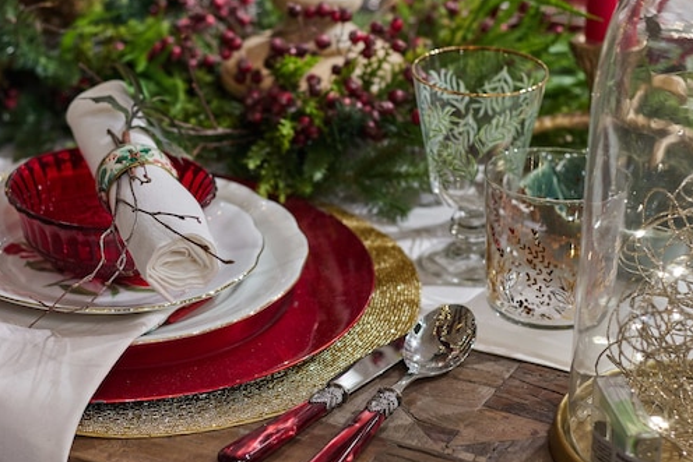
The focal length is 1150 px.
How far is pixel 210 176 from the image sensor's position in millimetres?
926

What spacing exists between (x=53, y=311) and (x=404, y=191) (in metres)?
0.43

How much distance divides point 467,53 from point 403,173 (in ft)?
0.46

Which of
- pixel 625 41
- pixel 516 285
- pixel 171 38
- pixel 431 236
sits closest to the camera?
pixel 625 41

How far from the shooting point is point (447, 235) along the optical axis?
107 centimetres

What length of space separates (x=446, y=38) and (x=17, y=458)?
29.2 inches

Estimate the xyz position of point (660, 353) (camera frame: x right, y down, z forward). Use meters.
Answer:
(0.20, 0.08, 0.75)

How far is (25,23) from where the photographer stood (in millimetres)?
1272

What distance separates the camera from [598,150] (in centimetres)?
76

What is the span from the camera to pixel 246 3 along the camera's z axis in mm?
1353

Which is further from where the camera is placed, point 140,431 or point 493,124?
point 493,124

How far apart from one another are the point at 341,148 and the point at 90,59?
343mm

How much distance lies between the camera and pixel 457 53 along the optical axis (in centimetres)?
104

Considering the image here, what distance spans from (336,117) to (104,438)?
47cm

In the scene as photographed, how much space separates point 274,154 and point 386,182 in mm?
112

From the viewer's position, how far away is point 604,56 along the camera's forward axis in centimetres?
74

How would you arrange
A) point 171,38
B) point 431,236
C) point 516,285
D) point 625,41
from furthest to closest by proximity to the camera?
point 171,38 > point 431,236 > point 516,285 > point 625,41

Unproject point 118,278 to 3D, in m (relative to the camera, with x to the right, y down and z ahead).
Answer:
(-0.18, 0.04, 0.87)

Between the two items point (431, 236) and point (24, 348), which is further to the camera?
point (431, 236)

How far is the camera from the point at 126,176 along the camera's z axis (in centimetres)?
85

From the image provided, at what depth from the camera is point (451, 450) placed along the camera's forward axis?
737mm

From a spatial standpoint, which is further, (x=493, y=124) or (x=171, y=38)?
(x=171, y=38)

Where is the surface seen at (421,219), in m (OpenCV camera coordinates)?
(0.07, -0.01, 1.10)
